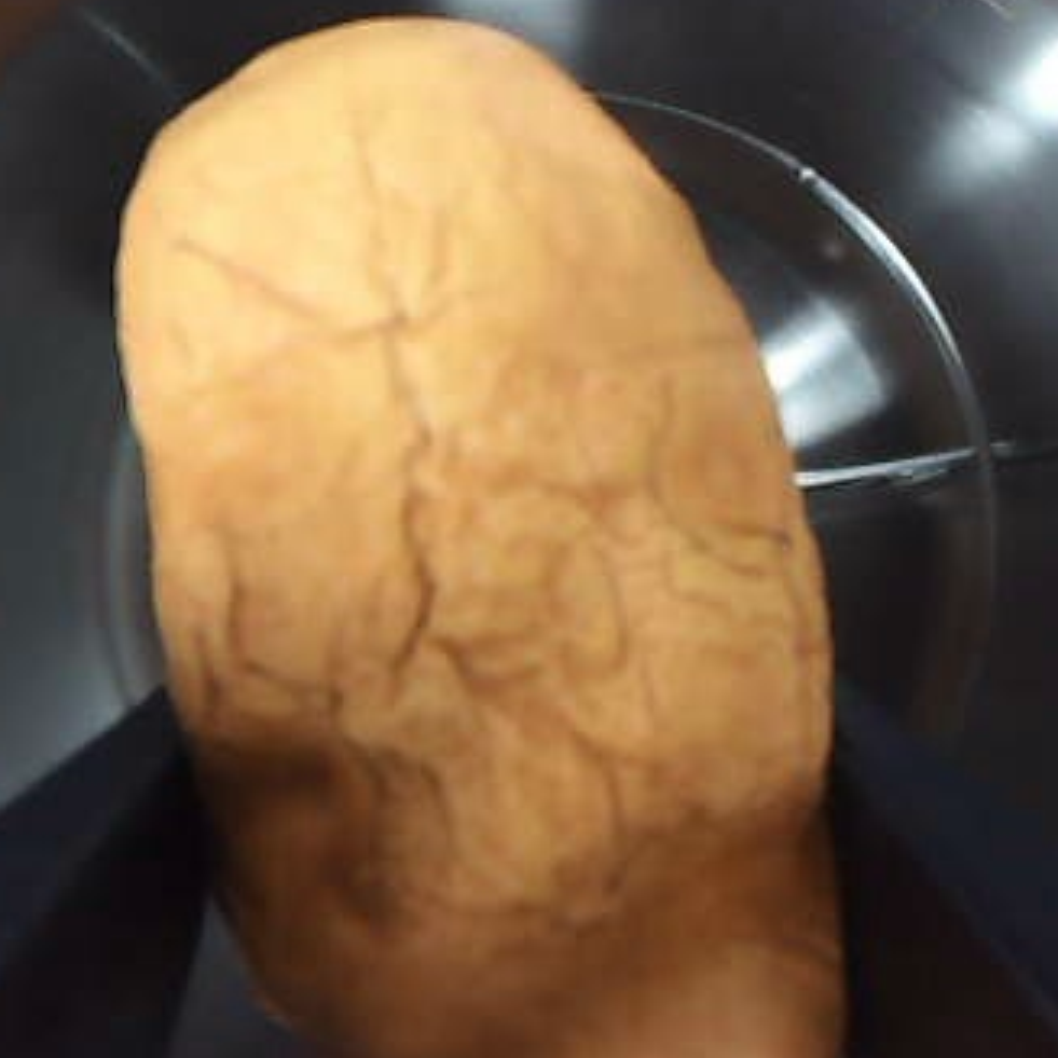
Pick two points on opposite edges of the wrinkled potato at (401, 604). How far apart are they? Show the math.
Actual size ≈ 4.6 cm
Edges: (161, 637), (816, 549)
Apparent size = sqrt((816 - 161)^2 + (637 - 549)^2) = 661 px
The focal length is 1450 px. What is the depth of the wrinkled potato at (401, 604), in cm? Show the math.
Depth = focal length * actual size / apparent size = 1450 * 4.6 / 661 = 10.1 cm
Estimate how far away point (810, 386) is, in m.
0.188
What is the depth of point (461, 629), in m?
0.094
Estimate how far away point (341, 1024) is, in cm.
9.7
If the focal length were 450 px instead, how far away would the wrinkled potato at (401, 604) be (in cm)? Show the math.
Depth = focal length * actual size / apparent size = 450 * 4.6 / 661 = 3.1 cm
